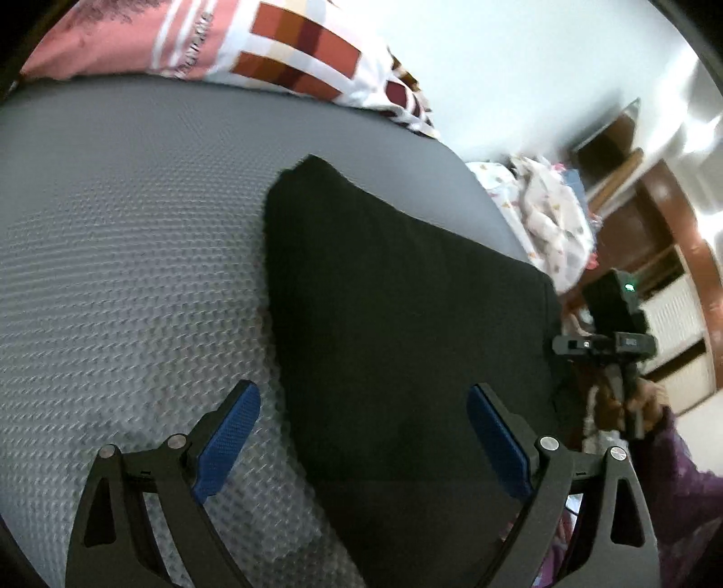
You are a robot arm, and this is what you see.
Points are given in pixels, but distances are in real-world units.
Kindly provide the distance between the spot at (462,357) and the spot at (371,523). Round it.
About 11 centimeters.

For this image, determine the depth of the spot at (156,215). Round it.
Maybe 12 centimeters.

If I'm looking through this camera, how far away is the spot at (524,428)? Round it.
About 7 centimeters.

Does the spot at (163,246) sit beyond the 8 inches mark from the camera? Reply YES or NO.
NO

